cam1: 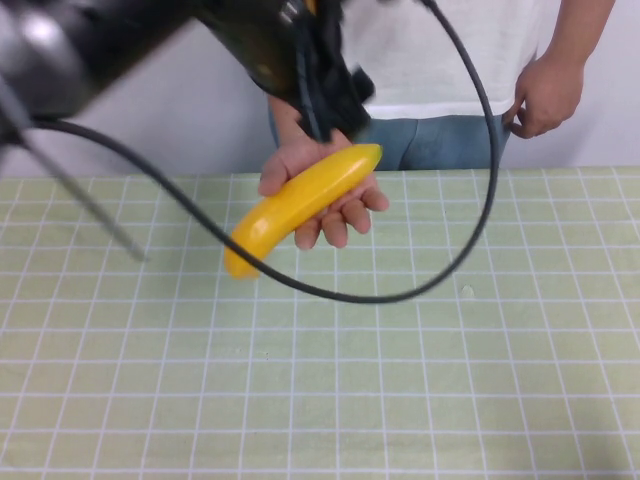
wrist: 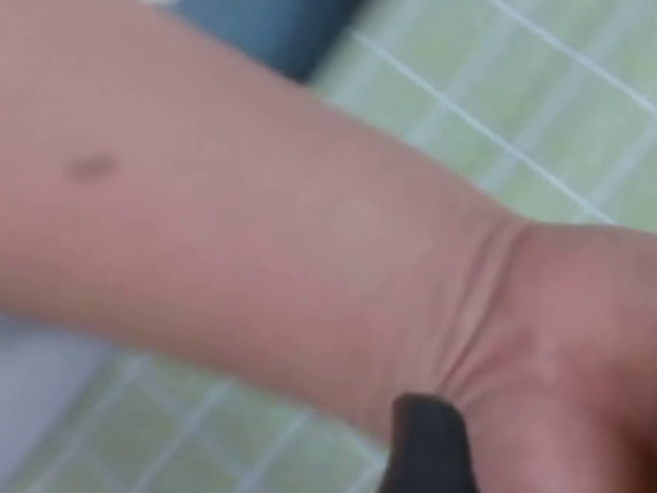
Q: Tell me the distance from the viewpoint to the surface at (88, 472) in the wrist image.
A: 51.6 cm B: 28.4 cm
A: A
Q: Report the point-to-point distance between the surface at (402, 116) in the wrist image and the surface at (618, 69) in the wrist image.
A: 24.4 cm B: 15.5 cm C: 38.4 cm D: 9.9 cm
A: D
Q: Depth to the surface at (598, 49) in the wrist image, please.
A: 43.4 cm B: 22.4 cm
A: A
